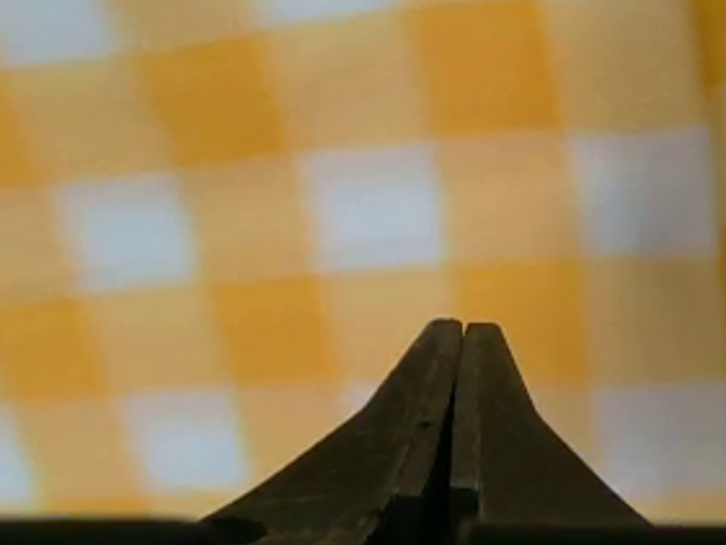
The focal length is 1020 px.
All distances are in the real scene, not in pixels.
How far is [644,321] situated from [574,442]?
0.031 m

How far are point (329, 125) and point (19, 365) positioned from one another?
0.095 metres

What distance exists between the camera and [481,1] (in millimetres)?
173

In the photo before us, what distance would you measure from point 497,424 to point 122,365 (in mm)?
144

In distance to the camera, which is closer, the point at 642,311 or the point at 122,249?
the point at 642,311

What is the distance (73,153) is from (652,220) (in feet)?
0.377

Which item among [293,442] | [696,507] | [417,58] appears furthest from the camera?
[293,442]

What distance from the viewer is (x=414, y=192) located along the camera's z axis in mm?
193

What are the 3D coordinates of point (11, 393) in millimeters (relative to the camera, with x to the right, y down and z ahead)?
(-78, 27, 241)

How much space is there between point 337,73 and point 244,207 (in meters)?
0.035

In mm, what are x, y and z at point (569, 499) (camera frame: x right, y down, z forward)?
(17, 19, 82)

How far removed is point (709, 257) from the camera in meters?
0.183

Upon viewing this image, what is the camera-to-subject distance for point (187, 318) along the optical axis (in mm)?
221

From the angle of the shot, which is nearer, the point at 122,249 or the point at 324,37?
the point at 324,37

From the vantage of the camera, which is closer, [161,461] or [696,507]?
[696,507]

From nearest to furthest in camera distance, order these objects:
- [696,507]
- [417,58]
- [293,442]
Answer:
[417,58], [696,507], [293,442]

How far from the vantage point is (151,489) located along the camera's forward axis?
0.797 feet

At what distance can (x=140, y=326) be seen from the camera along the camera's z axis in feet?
0.738

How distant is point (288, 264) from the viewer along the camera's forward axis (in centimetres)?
20.9

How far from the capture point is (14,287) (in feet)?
0.751

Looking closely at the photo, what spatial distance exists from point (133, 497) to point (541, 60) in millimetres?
139

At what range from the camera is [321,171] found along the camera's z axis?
0.650ft

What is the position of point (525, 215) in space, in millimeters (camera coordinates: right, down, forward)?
(30, -11, 187)
